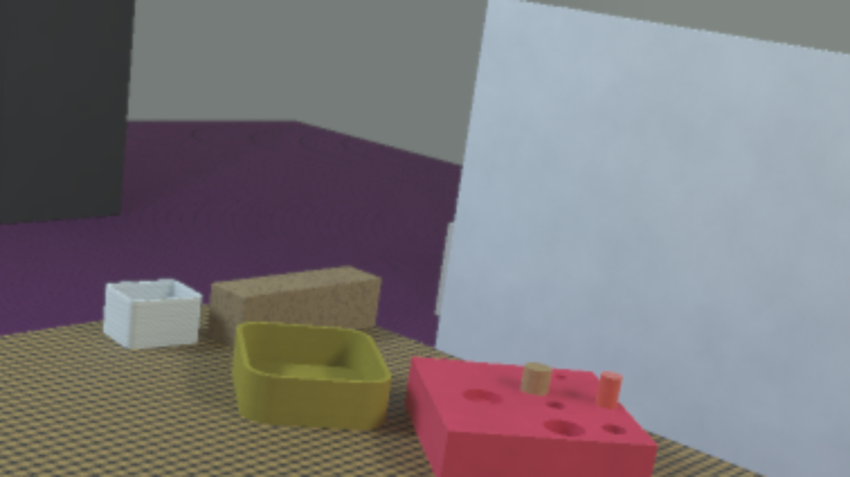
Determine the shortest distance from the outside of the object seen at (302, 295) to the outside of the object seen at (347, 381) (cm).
3.4 centimeters
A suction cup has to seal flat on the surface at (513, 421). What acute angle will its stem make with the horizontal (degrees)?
90°
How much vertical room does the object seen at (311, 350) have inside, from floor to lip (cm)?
3.6 centimeters
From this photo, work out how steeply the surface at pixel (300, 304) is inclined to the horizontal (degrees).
90°
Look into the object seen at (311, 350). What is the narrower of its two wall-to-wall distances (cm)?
11.2 centimeters
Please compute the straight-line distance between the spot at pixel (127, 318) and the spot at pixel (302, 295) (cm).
17.0 centimeters
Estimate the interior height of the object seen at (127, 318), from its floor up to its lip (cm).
4.3 centimeters
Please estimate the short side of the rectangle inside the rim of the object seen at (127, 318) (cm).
5.2 centimeters
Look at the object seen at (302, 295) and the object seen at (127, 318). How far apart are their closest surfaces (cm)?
1.5 centimeters
